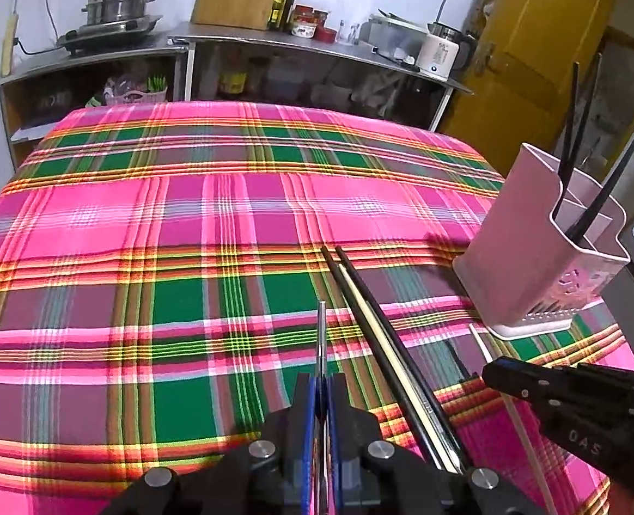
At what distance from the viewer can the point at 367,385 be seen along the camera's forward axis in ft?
0.66

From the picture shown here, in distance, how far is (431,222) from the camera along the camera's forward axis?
0.35m

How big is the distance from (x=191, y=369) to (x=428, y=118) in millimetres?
1504

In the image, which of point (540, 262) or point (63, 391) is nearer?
point (63, 391)

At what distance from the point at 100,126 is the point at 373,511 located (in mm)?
506

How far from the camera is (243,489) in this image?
6.0 centimetres

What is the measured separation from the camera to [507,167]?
1727 millimetres

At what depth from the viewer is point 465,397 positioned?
0.673 ft

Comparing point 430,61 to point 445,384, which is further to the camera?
point 430,61

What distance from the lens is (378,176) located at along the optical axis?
15.56 inches

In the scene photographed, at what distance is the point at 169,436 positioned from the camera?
14.8cm

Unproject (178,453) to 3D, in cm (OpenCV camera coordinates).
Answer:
(-7.4, 10.1, 14.3)

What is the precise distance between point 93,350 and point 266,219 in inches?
6.91

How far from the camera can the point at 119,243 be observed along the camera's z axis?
0.23 meters

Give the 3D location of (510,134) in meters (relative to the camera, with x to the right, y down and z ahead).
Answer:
(1.057, -0.713, 1.546)

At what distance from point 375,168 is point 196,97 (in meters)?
1.20

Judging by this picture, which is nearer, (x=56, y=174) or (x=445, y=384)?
(x=445, y=384)

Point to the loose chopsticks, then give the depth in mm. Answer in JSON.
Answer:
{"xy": [381, 330], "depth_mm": 231}
